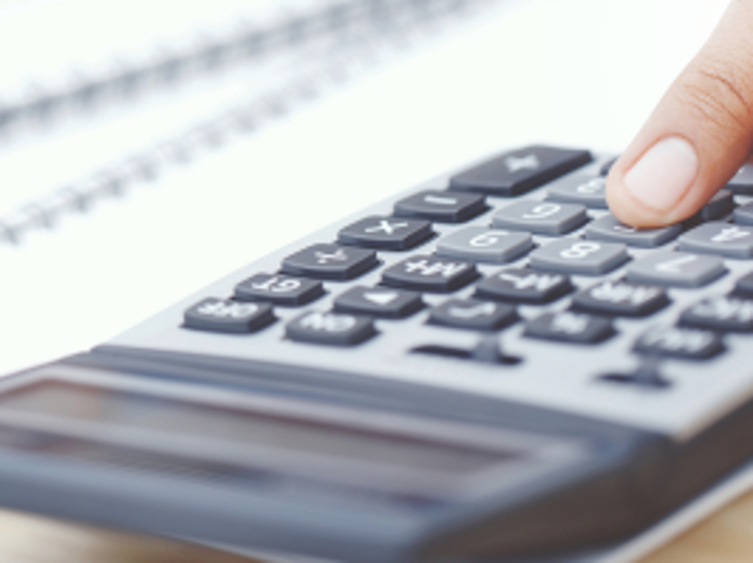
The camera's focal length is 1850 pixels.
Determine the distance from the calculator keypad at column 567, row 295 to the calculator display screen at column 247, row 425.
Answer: about 5.9 centimetres
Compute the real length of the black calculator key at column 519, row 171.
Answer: about 2.8 centimetres
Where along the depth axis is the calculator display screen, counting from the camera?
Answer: about 25.1 centimetres
